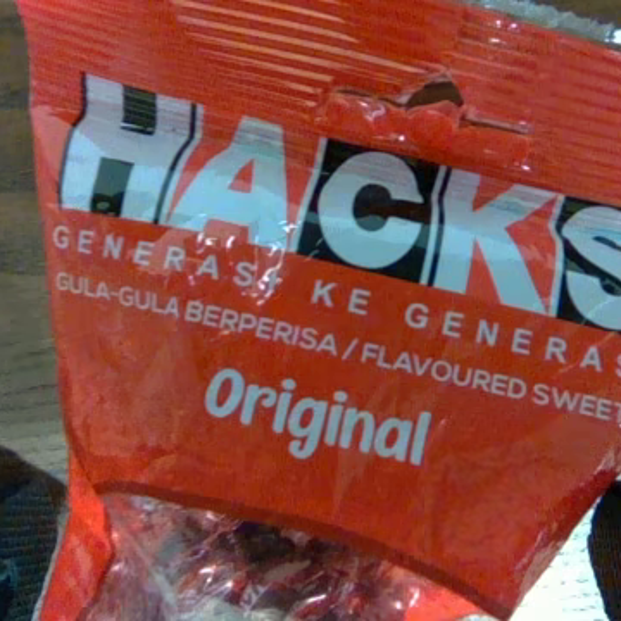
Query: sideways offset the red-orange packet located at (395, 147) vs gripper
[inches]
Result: right by 0.5 inches
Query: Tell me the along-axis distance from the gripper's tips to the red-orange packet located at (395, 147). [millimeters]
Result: 11 millimeters
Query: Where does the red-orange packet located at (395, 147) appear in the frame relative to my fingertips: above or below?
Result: above
